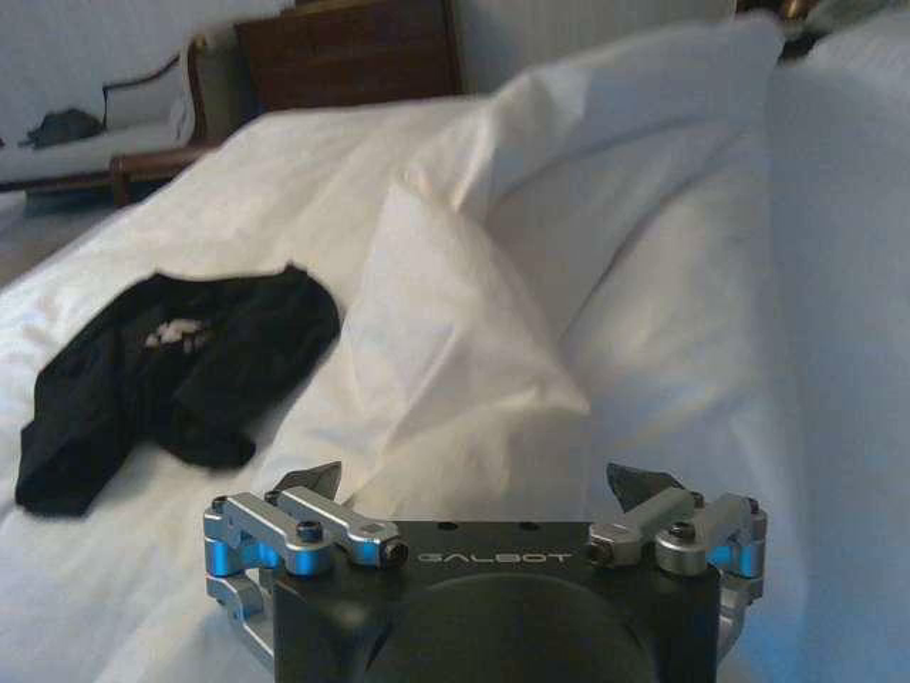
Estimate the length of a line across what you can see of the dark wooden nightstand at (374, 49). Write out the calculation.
True span ≈ 113.3 cm
Endpoints: (247, 59), (455, 44)
Span in pixels = √((455 - 247)² + (59 - 44)²) = 209 px
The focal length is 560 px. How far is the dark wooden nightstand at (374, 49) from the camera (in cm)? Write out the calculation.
Depth = focal length × true span / span in pixels = 560 × 113.3 / 209 = 303.6 cm
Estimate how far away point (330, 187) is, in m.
1.080
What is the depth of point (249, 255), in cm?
85.9
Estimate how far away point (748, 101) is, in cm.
84.3
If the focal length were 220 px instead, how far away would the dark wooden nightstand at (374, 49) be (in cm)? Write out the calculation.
Depth = focal length × true span / span in pixels = 220 × 113.3 / 209 = 119.3 cm
